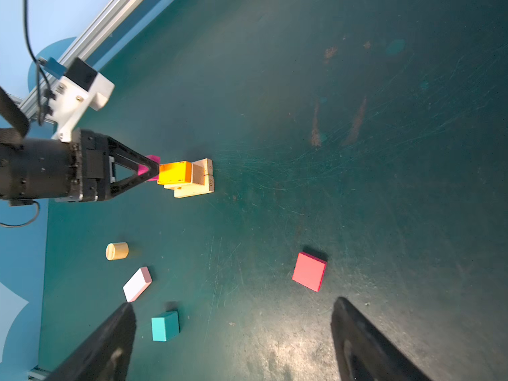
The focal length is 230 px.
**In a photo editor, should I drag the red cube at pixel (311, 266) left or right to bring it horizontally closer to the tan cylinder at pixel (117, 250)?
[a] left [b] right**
[a] left

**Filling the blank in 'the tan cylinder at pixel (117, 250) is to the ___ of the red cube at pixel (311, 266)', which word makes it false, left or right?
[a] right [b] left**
[a] right

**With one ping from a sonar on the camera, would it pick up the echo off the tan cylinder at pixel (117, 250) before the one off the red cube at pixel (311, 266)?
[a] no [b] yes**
[a] no

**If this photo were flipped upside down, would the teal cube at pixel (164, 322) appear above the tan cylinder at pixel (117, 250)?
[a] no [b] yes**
[b] yes

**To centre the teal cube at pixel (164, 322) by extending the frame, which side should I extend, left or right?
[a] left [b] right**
[a] left

